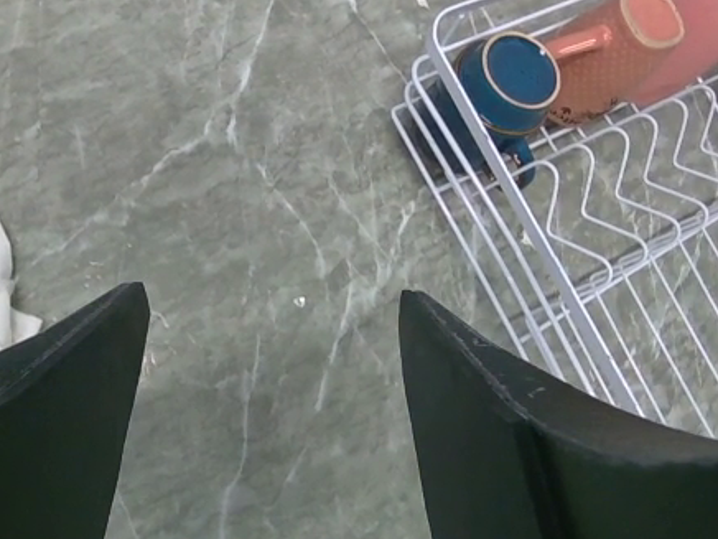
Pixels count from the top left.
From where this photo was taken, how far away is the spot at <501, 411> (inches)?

About 3.3 in.

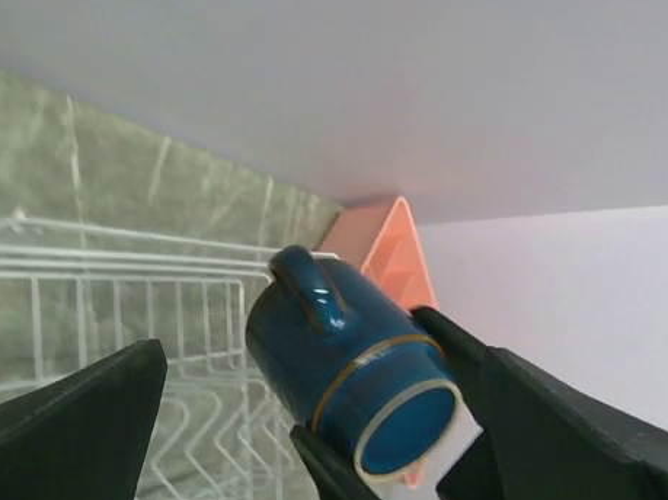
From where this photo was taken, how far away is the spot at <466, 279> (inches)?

About 33.9 in.

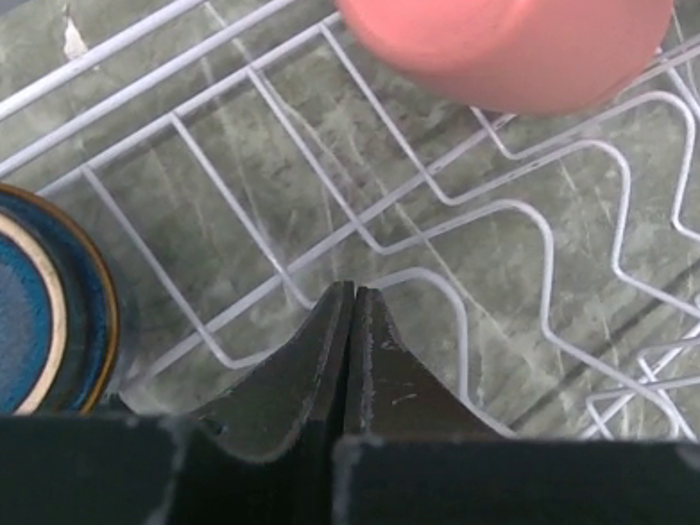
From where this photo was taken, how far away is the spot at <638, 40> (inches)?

About 7.6 in.

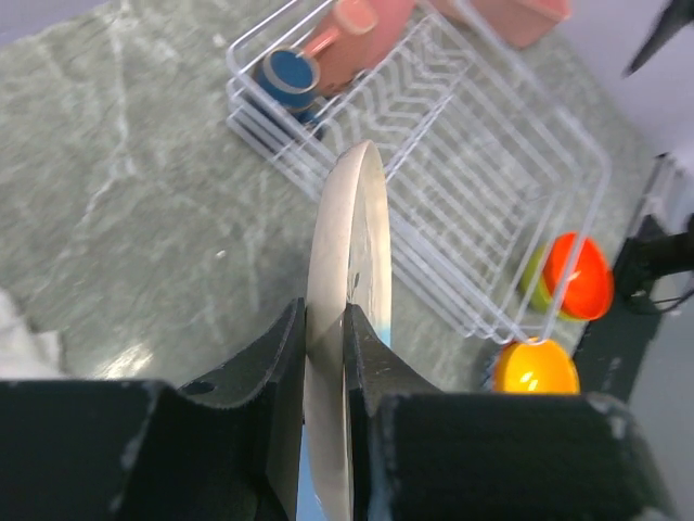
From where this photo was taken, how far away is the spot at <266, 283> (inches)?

About 17.2 in.

